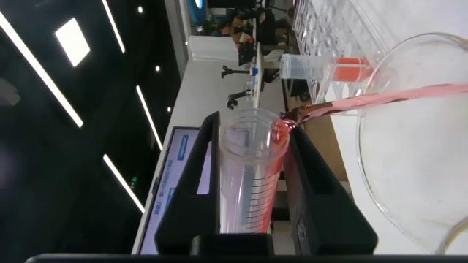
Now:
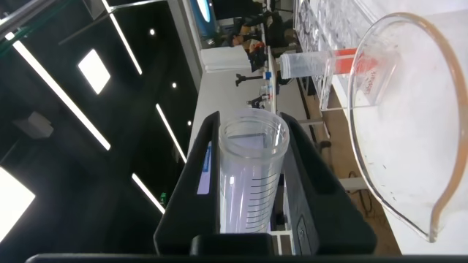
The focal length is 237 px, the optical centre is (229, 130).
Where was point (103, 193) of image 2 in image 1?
[70, 172]
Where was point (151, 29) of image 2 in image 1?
[140, 7]
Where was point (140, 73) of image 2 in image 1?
[123, 51]
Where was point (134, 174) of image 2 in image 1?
[105, 156]
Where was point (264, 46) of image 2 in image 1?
[254, 41]
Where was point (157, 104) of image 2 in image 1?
[138, 86]
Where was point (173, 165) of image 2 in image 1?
[147, 150]
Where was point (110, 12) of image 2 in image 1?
out of view
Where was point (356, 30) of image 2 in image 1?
[357, 40]
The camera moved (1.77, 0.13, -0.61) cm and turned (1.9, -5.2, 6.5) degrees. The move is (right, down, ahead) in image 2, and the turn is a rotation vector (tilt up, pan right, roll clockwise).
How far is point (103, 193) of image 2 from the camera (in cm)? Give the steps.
Same point in image 1: (70, 172)
Lens distortion: small
Corrected for the turn = (70, 172) rotated by (-1.9, 5.2, -6.5) degrees = (104, 193)
Parallax in x = 104 - 103 = 1 px, too small to triangulate
Depth ≈ 416.3 cm
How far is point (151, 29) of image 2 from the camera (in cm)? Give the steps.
Same point in image 1: (140, 7)
Lens distortion: small
Corrected for the turn = (140, 7) rotated by (-1.9, 5.2, -6.5) degrees = (153, 30)
Parallax in x = 153 - 151 = 2 px, too small to triangulate
Depth ≈ 566.0 cm
